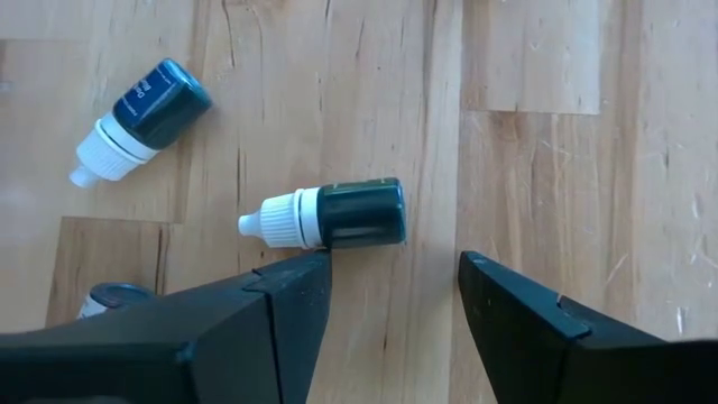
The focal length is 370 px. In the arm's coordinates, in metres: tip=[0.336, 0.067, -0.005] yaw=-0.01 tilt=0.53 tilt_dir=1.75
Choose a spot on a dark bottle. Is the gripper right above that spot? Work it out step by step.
Dark bottle: at (331, 216)
Where the gripper would land: (402, 264)
Offset right in the image ~ -0.019 m
Offset up in the image ~ 0.014 m
Image right, in the arm's axes = (cos(yaw), sin(yaw)) = (cos(-0.01), sin(-0.01)) = (1.000, -0.010)
Image up, in the arm's axes = (-sin(yaw), cos(yaw)) = (0.010, 1.000)
Move = offset right * image right + offset up * image up = -0.019 * (1.000, -0.010) + 0.014 * (0.010, 1.000) = (-0.019, 0.014) m
Target = tip + move = (0.336, 0.067) + (-0.019, 0.014) = (0.317, 0.081) m
Distance to move = sqrt((-0.019)**2 + 0.014**2) = 0.024 m
Lined up (within 0.02 m)? 0.024 >= 0.02, so no
